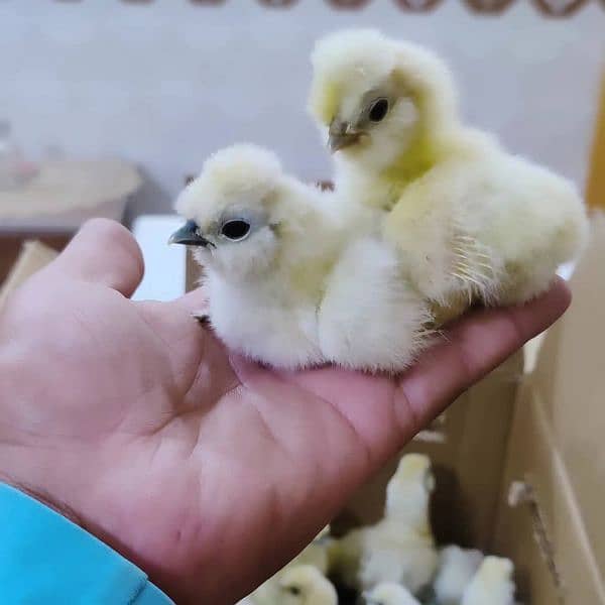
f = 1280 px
Operator: The length of the white silkie chick at pixel (439, 176) is what?
Robot: 90mm
